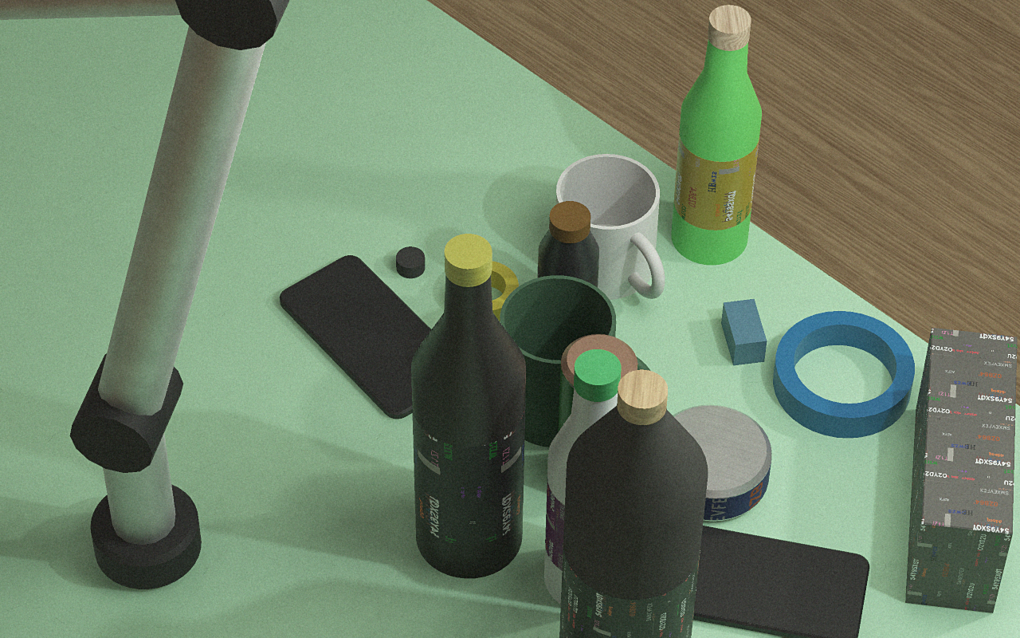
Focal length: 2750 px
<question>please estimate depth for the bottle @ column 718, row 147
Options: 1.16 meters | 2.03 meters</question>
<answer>2.03 meters</answer>
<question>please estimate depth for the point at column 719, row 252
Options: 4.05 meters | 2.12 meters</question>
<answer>2.12 meters</answer>
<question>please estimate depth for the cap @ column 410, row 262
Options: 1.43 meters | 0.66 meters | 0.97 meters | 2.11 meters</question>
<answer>2.11 meters</answer>
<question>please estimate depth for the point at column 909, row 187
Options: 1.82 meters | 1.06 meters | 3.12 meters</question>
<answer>3.12 meters</answer>
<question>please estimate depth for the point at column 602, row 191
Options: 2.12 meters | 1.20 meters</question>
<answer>2.12 meters</answer>
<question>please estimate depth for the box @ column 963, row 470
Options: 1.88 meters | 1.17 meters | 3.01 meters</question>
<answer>1.88 meters</answer>
